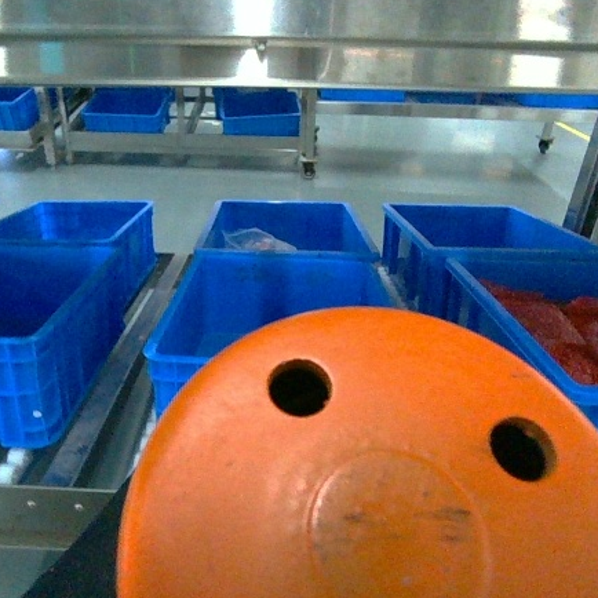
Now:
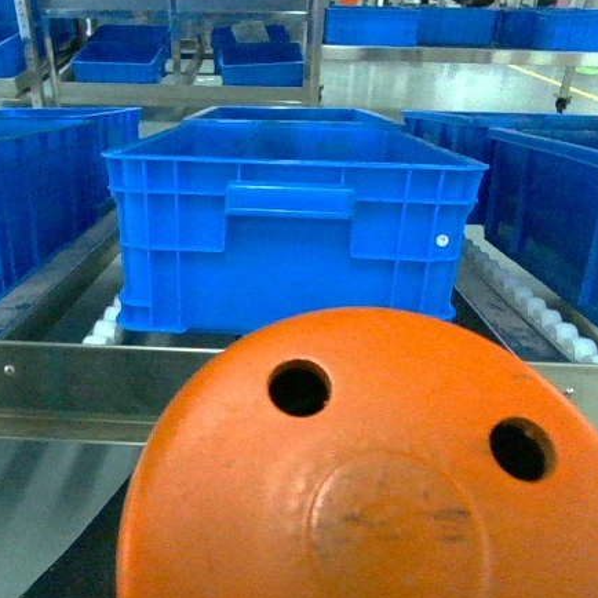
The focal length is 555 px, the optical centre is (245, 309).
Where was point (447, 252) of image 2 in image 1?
hidden
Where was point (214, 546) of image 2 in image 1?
moved
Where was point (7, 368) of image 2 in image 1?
[77, 506]
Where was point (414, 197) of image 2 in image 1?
hidden
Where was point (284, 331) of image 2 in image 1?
on the gripper
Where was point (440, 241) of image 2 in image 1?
hidden
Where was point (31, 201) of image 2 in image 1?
[79, 345]
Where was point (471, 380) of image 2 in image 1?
on the gripper
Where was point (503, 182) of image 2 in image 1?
[460, 307]
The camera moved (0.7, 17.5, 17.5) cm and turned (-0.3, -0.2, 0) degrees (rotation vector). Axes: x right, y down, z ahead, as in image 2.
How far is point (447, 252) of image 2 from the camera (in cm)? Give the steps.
Same point in image 1: hidden, so can't triangulate
Depth by eye: about 46.9 cm
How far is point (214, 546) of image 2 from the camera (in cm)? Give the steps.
Same point in image 1: it moved, so can't triangulate
Depth by eye: about 6.9 cm
